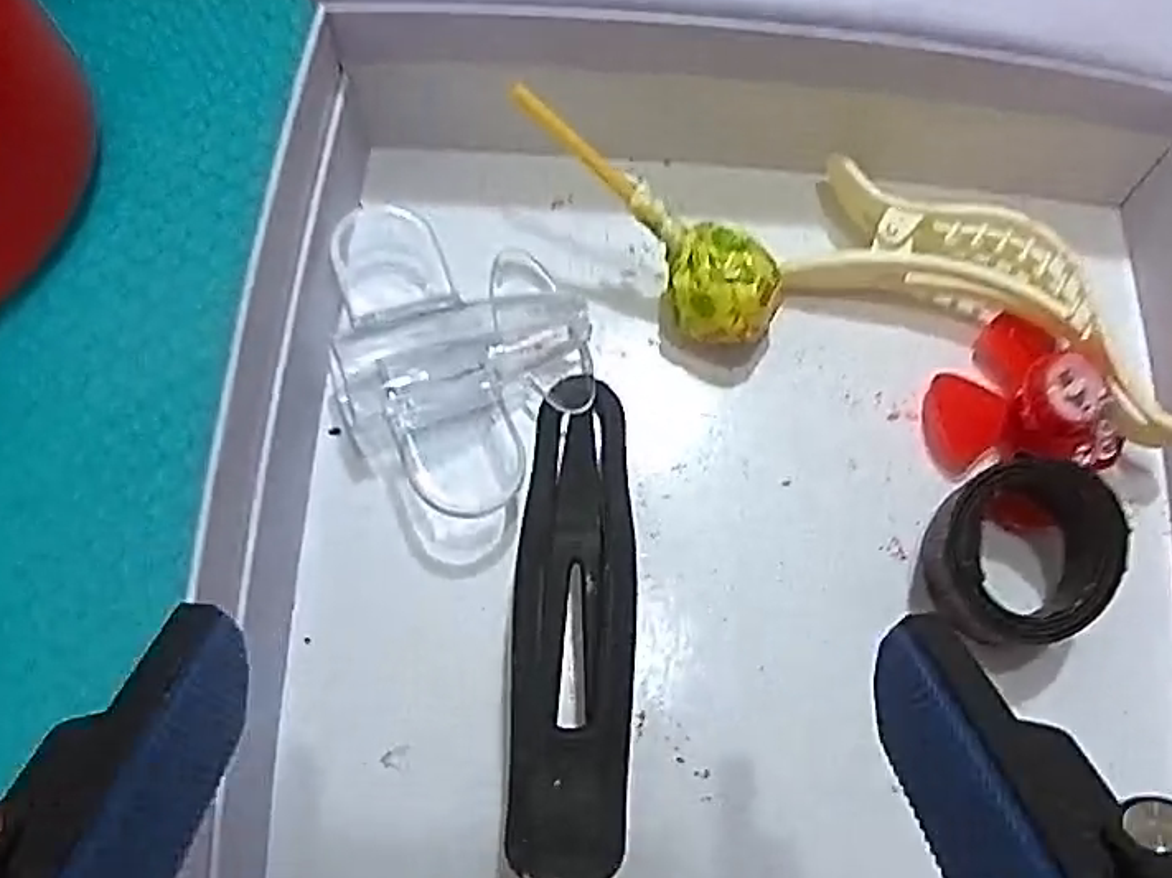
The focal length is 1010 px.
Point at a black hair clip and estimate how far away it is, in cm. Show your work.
Location: (569, 653)
Edges: (510, 633), (635, 638)
Size in the image = sqrt((635 - 510)^2 + (638 - 633)^2) = 125 px
Actual size ≈ 2.4 cm
Depth = focal length * actual size / size in the image = 1010 * 2.4 / 125 = 19.4 cm
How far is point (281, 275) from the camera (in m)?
0.201
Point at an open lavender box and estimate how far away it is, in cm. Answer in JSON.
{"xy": [228, 537], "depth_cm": 17.7}
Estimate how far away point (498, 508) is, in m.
0.223
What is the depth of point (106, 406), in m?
0.236
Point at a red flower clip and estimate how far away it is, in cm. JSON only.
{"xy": [1027, 397], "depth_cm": 21.0}
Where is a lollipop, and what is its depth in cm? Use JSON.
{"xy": [717, 282], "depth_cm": 21.9}
